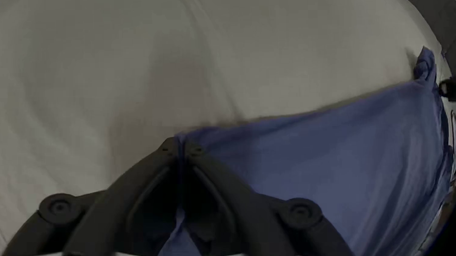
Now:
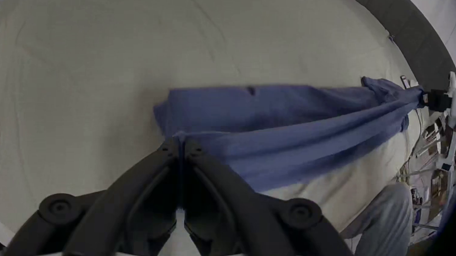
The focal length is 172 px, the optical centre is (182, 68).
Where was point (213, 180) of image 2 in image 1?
on the gripper
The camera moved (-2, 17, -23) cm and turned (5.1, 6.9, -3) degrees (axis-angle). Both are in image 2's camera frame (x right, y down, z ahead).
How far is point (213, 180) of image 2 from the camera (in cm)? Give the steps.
Match in image 1: it moves with the camera, so can't triangulate
Depth by eye ≈ 6.5 cm
